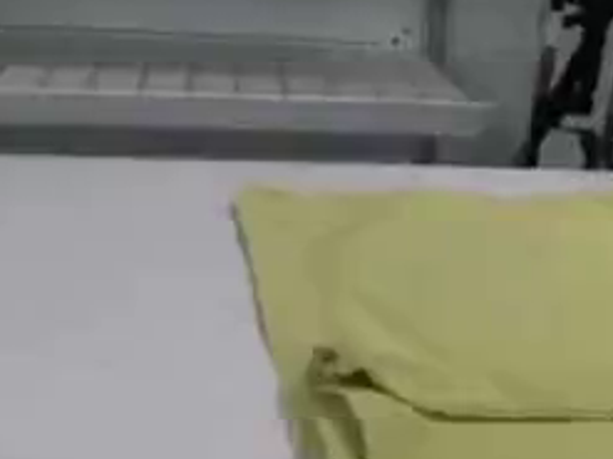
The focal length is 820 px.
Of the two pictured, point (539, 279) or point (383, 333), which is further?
point (539, 279)

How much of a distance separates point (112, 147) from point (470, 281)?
976mm

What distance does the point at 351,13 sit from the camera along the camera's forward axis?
1292 mm

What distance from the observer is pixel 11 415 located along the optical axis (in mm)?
266

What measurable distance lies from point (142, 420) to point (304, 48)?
102.6 centimetres

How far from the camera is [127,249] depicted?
396 millimetres

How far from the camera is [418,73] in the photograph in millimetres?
1160

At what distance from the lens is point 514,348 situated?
31.9 cm

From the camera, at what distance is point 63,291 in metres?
0.351

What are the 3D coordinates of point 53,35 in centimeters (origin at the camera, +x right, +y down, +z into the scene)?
(-35.1, -26.5, 119.1)

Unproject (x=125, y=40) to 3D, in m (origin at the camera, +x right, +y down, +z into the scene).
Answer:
(-0.251, -0.259, 1.192)

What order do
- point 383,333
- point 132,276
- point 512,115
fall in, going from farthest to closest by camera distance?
point 512,115 > point 132,276 > point 383,333

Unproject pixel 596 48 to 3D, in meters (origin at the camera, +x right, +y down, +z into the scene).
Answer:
(0.409, -0.251, 1.173)

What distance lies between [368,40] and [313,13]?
93 mm

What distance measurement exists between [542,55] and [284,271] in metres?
0.598

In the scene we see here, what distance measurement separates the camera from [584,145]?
3.850 ft

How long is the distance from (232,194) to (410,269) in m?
0.131

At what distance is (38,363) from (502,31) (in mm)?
809

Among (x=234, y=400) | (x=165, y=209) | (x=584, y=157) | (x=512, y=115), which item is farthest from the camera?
(x=584, y=157)

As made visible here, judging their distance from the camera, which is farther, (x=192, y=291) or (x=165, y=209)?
(x=165, y=209)

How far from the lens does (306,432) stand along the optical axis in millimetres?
260

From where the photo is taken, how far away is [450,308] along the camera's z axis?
13.73 inches
